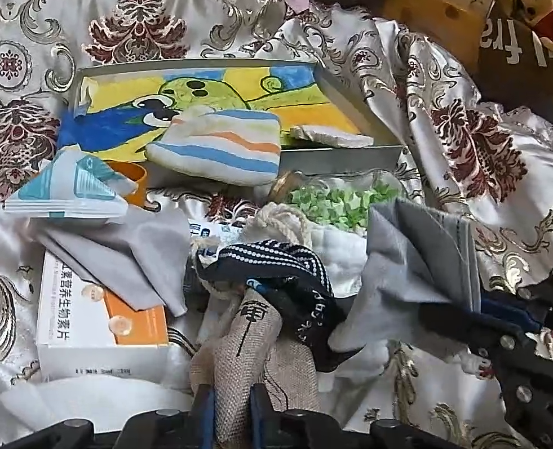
When pixel (272, 443) and pixel (97, 274) are compared by camera distance, the farther is pixel (97, 274).
Out of pixel (0, 11) and pixel (164, 190), closest to the camera is pixel (164, 190).
The estimated depth of pixel (407, 269) from the camera is 18.7 cm.
